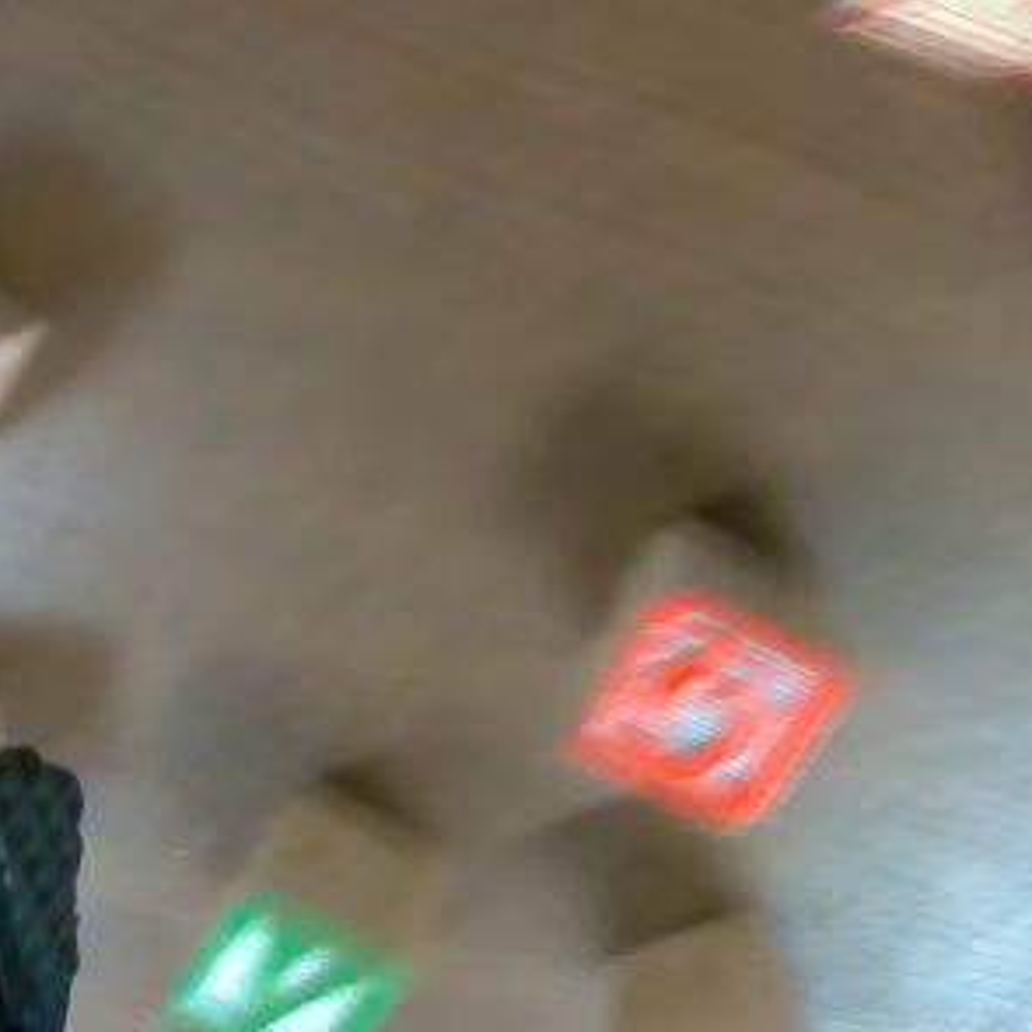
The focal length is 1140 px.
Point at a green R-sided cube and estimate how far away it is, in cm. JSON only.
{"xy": [281, 977], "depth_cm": 18.4}
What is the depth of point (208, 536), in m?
0.20
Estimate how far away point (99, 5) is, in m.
0.18
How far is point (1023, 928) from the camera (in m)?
0.21
